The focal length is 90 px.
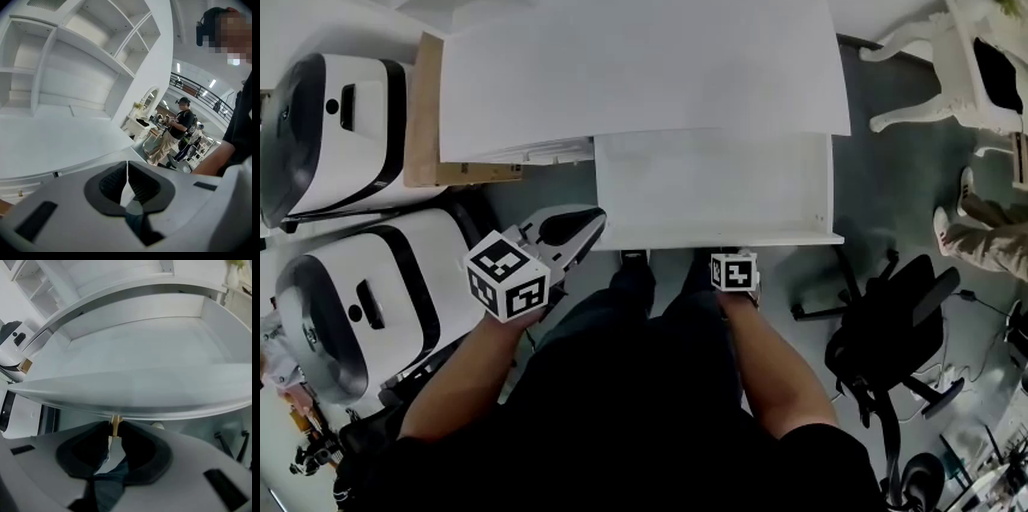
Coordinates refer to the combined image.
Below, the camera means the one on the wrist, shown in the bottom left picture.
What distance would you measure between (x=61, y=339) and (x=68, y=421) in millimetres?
945

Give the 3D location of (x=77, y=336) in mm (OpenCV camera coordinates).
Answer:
(-201, -212, 295)

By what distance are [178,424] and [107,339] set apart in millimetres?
804

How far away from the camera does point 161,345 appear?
6.87 inches

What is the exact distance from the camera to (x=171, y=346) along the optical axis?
0.550 ft

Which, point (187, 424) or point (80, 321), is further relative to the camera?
point (187, 424)

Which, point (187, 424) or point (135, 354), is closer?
point (135, 354)

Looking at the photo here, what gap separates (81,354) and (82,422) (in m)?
0.829

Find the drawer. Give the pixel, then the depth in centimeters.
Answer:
(161, 349), 17.1 centimeters

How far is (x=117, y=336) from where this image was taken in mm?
227

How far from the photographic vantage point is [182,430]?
0.629 metres

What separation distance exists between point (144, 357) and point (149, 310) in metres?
0.184

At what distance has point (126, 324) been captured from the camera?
252 millimetres

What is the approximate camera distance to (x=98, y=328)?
270mm

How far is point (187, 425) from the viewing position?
63.1 cm

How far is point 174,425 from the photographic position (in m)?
0.659

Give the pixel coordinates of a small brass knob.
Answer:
(115, 423)

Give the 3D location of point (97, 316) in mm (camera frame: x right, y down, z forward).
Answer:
(-92, -238, 228)

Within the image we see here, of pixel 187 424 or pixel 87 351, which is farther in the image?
pixel 187 424
